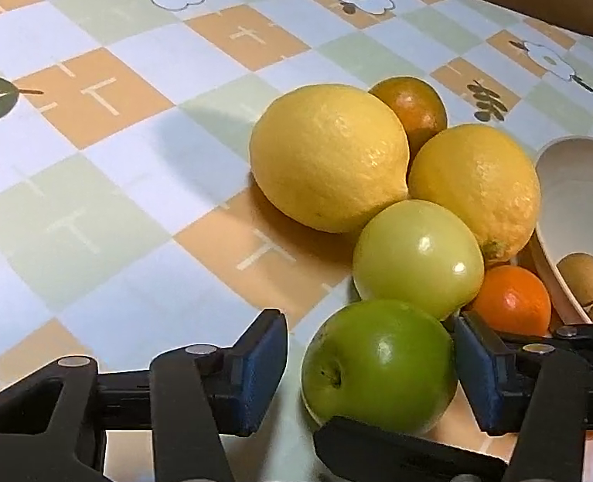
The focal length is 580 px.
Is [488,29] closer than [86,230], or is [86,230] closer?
[86,230]

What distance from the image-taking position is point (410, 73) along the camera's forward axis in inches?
13.92

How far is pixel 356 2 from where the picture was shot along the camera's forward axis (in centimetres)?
40.1

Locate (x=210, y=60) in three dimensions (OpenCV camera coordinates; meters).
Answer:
(-0.047, -0.093, 0.292)

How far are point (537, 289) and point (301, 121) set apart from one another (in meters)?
0.111

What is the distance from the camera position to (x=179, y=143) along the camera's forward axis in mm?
247

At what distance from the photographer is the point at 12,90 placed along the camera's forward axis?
23.1 cm

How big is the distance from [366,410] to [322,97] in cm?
11.6

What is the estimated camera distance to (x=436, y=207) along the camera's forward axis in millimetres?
204

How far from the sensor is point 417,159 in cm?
23.9

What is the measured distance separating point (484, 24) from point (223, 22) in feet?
0.840

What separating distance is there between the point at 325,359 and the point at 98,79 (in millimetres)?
176

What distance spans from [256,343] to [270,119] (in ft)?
0.355

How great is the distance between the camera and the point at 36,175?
21.0 cm

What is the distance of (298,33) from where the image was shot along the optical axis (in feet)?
1.116

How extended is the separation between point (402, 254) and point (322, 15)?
0.234 meters

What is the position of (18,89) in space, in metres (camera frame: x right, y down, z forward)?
(-0.126, -0.064, 0.233)

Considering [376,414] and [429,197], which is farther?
[429,197]

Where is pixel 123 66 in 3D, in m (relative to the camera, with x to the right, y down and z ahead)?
(-0.086, -0.083, 0.266)

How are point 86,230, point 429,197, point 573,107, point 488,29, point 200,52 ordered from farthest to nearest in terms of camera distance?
point 488,29 → point 573,107 → point 200,52 → point 429,197 → point 86,230

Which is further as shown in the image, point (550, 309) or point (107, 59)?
point (107, 59)

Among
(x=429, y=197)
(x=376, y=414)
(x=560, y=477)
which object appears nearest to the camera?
(x=560, y=477)

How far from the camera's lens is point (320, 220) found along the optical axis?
0.697 feet
